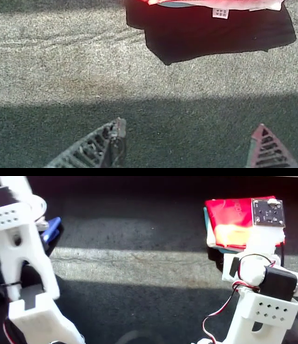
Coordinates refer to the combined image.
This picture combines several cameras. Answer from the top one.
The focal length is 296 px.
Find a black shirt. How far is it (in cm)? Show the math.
Pixel: (214, 36)
Endpoints: (144, 31), (295, 36)
Size in pixels = √((295 − 144)² + (36 − 31)²) = 151 px
Physical size ≈ 15.8 cm
Distance = focal length × physical size ÷ size in pixels = 296 × 15.8 ÷ 151 = 31.0 cm
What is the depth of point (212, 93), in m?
0.301
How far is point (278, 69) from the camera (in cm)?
30.6
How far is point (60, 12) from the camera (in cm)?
30.1
